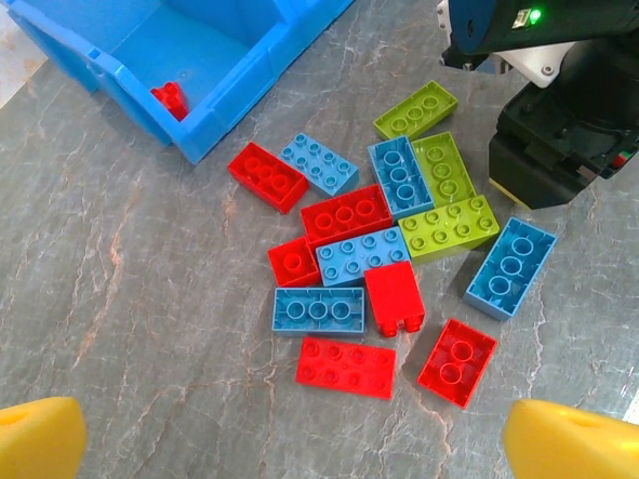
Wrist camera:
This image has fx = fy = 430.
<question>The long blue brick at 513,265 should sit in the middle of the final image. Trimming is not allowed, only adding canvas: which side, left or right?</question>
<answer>right</answer>
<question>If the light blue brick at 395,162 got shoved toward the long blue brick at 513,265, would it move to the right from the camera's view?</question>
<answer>yes</answer>
